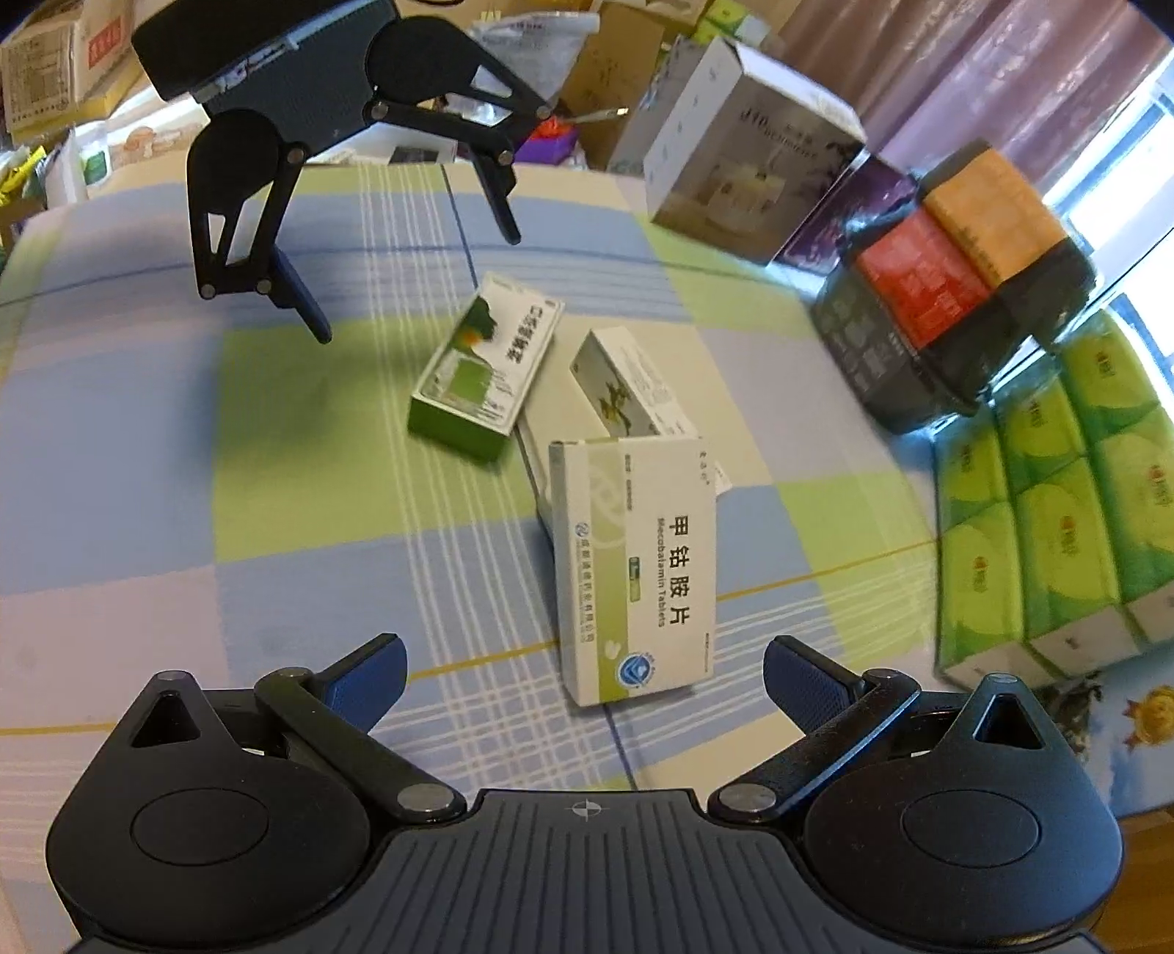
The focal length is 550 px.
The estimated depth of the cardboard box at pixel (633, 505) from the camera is 0.228 m.
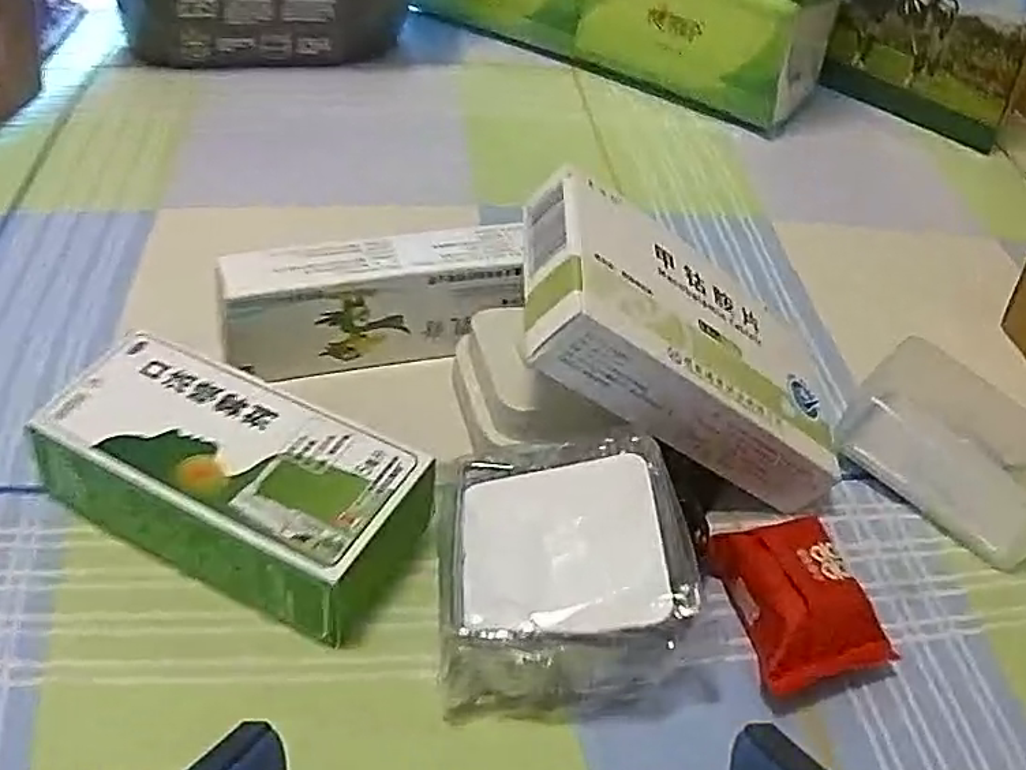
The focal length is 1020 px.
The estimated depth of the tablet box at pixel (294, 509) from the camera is 0.276 m.
